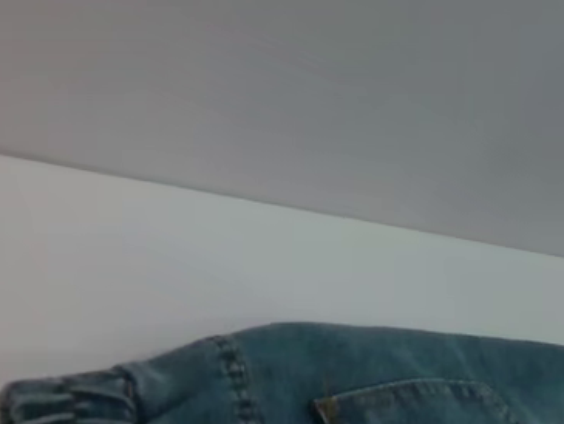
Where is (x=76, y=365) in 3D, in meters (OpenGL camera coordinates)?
(-0.072, -0.054, -0.337)

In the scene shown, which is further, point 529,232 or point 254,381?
point 529,232

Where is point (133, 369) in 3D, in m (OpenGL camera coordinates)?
(-0.049, -0.053, -0.320)

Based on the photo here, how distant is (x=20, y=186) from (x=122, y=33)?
0.255 feet

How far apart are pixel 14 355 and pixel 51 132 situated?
10.1cm

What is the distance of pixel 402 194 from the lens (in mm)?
481

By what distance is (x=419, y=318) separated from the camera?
0.46 meters

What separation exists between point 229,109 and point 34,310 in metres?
0.12

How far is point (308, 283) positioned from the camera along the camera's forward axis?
0.43 m

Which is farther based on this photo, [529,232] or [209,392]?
[529,232]

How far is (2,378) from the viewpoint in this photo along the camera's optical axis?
319 mm

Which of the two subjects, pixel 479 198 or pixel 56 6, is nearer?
pixel 56 6

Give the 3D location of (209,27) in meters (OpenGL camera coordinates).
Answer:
(-0.028, 0.071, -0.364)

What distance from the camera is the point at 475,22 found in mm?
394

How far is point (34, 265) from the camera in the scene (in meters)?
0.36

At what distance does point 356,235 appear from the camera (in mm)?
480

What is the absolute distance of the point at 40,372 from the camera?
1.078ft

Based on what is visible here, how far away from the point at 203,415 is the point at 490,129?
21.3cm

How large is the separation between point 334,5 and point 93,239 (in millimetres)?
134

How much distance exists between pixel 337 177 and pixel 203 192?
0.07m

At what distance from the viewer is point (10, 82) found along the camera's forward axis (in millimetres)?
364
